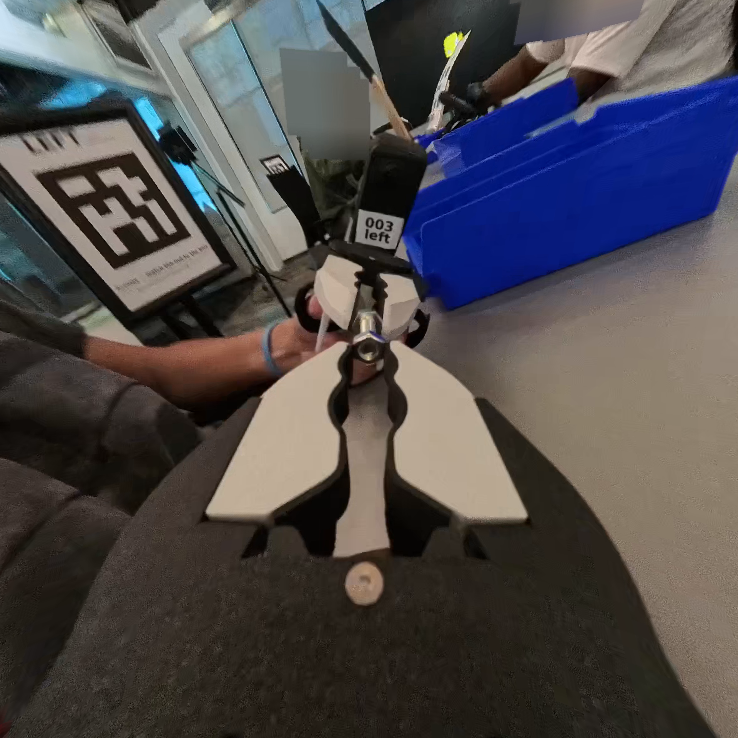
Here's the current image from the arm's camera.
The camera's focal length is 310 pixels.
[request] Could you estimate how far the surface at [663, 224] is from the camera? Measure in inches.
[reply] ~12.0 inches
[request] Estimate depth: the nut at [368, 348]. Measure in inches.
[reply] ~5.4 inches
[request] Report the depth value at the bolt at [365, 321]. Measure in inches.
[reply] ~6.0 inches
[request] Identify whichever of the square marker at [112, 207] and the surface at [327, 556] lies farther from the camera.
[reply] The square marker at [112, 207]
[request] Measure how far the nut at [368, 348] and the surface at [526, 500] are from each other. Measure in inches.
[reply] ~3.5 inches
